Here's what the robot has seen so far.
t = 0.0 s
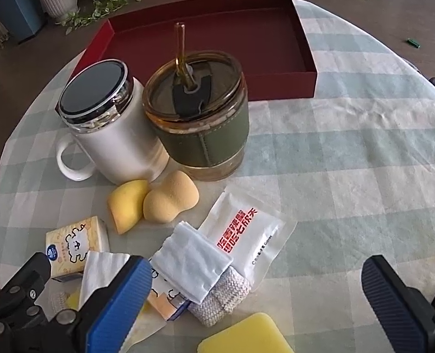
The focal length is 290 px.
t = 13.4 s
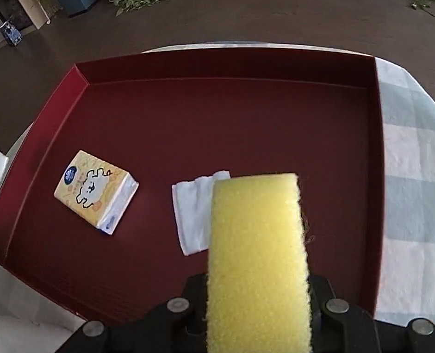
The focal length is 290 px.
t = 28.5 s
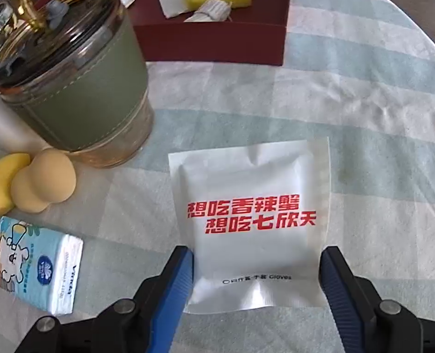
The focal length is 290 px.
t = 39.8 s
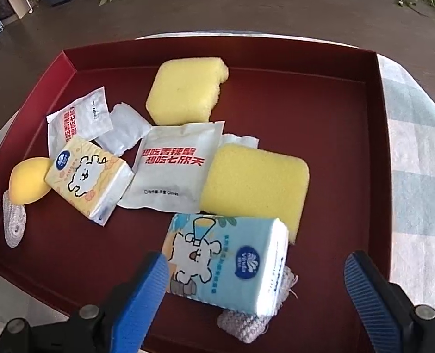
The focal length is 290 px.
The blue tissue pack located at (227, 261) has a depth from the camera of 0.145 metres.
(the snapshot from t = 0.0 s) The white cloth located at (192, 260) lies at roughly 0.224 metres from the camera.
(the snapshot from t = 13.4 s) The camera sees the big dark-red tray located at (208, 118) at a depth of 0.261 metres.
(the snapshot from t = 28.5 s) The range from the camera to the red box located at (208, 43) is 0.211 metres.
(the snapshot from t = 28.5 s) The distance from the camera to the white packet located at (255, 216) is 0.123 metres.
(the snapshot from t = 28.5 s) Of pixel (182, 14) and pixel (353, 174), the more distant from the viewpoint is pixel (182, 14).
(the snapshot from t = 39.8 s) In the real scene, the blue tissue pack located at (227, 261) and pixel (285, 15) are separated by 1.187 metres, point to point.
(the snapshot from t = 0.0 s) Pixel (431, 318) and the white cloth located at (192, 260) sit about 0.186 metres from each other.
